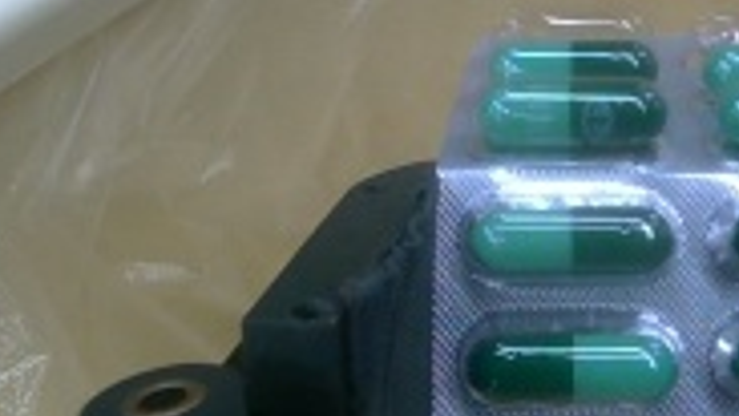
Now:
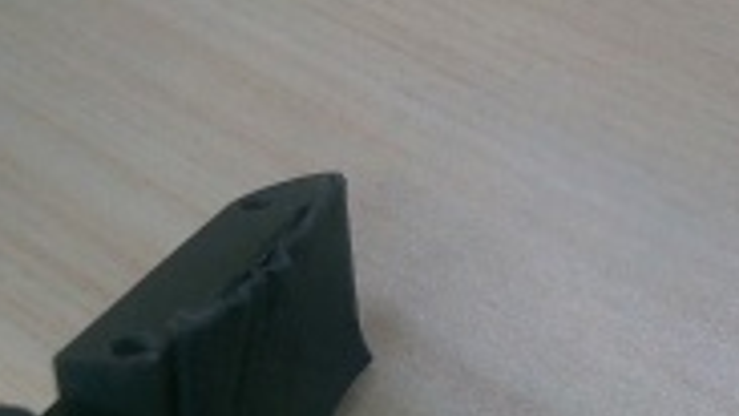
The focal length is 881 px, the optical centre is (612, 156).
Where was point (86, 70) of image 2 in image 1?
out of view
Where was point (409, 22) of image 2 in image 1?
out of view
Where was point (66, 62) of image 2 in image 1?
out of view
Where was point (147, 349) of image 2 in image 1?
on the gripper
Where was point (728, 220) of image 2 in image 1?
out of view
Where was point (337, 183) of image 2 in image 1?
on the gripper
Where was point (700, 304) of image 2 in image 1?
out of view
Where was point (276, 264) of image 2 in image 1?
on the gripper
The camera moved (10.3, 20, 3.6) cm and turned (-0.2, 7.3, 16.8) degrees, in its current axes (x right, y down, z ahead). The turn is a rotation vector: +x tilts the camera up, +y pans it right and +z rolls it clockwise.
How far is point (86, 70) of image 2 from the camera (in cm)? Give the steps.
In image 1: out of view, so can't triangulate
Depth by eye: about 12.2 cm
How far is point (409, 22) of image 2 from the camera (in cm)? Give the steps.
In image 1: out of view, so can't triangulate
Depth by eye: about 12.6 cm
